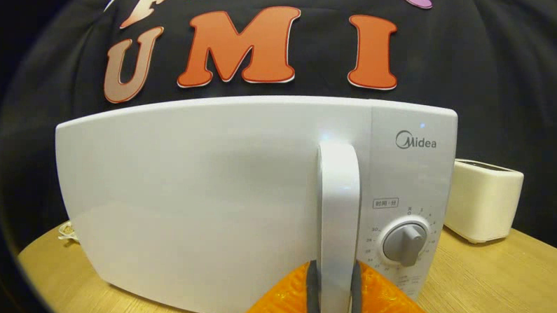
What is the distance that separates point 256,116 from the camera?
0.425 ft

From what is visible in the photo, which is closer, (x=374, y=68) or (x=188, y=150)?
(x=188, y=150)

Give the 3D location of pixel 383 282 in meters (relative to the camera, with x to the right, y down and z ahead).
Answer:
(0.056, 0.083, 0.099)

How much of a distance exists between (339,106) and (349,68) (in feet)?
1.803

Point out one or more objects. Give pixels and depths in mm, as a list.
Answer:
- microwave (216,195): 139 mm

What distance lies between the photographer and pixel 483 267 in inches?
7.48

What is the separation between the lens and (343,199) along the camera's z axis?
105 millimetres

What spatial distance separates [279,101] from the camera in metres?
0.127

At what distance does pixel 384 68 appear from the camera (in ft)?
1.872

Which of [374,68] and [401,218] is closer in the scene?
[401,218]

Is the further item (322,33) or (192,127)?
(322,33)

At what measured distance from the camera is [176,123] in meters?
0.135

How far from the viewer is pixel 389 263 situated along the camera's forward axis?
13.3 centimetres

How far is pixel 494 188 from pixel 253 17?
0.800 metres

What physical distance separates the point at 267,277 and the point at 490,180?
0.374 meters

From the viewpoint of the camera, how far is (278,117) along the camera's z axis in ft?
0.421

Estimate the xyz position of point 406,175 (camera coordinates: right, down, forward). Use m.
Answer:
(0.080, 0.013, 0.124)

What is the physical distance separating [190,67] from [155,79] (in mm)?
148
